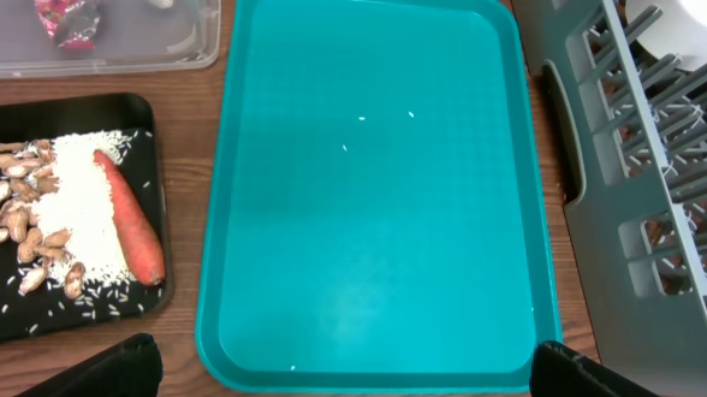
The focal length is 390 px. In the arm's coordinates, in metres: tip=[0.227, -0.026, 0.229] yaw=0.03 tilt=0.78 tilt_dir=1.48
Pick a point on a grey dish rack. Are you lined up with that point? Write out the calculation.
Grey dish rack: at (643, 112)
Going straight down, the gripper lands at: (309, 348)
Gap right in the image ≈ 0.249 m
Gap up in the image ≈ 0.178 m
Image right, in the arm's axes = (cos(yaw), sin(yaw)) = (cos(0.03), sin(0.03)) = (1.000, 0.030)
Image up, in the arm's axes = (-sin(yaw), cos(yaw)) = (-0.030, 1.000)
Move = gap right × image right + gap up × image up = 0.249 × (1.000, 0.030) + 0.178 × (-0.030, 1.000) = (0.244, 0.185) m
Target = tip + move = (0.227, -0.026) + (0.244, 0.185) = (0.471, 0.159) m
Length of the move = √(0.244² + 0.185²) = 0.306 m
Lined up (within 0.02 m)? 0.306 ≥ 0.02, so no
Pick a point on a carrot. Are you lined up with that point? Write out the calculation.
Carrot: at (142, 247)
Going straight down, the gripper lands at: (309, 348)
Gap right in the image ≈ -0.133 m
Gap up in the image ≈ 0.072 m
Image right, in the arm's axes = (cos(yaw), sin(yaw)) = (cos(0.03), sin(0.03)) = (1.000, 0.030)
Image up, in the arm's axes = (-sin(yaw), cos(yaw)) = (-0.030, 1.000)
Move = gap right × image right + gap up × image up = -0.133 × (1.000, 0.030) + 0.072 × (-0.030, 1.000) = (-0.135, 0.068) m
Target = tip + move = (0.227, -0.026) + (-0.135, 0.068) = (0.092, 0.042) m
Length of the move = √((-0.135)² + 0.068²) = 0.151 m
Lined up (within 0.02 m)? 0.151 ≥ 0.02, so no
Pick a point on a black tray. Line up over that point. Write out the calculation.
Black tray: at (48, 119)
Going straight down, the gripper lands at: (309, 348)
Gap right in the image ≈ -0.228 m
Gap up in the image ≈ 0.179 m
Image right, in the arm's axes = (cos(yaw), sin(yaw)) = (cos(0.03), sin(0.03)) = (1.000, 0.030)
Image up, in the arm's axes = (-sin(yaw), cos(yaw)) = (-0.030, 1.000)
Move = gap right × image right + gap up × image up = -0.228 × (1.000, 0.030) + 0.179 × (-0.030, 1.000) = (-0.233, 0.172) m
Target = tip + move = (0.227, -0.026) + (-0.233, 0.172) = (-0.006, 0.146) m
Length of the move = √((-0.233)² + 0.172²) = 0.290 m
Lined up before the move (within 0.02 m)? 0.290 ≥ 0.02, so no
